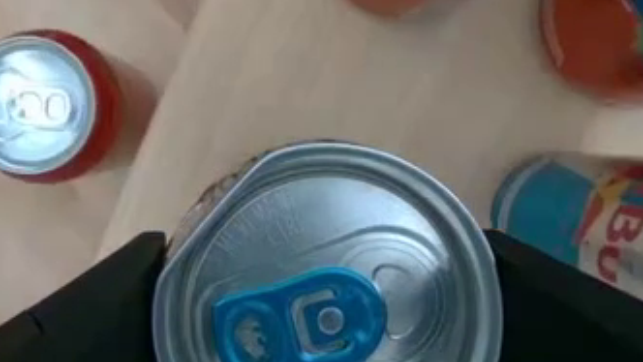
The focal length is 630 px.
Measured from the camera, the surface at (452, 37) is 227 mm away.
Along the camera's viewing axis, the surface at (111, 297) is 77 mm out.
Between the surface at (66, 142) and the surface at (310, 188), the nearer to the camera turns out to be the surface at (310, 188).
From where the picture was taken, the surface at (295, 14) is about 221 mm away.
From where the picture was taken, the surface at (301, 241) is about 94 mm away.
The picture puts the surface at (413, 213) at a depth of 97 mm.
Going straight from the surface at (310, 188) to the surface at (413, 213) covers 16 mm.
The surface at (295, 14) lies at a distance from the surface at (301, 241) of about 144 mm.
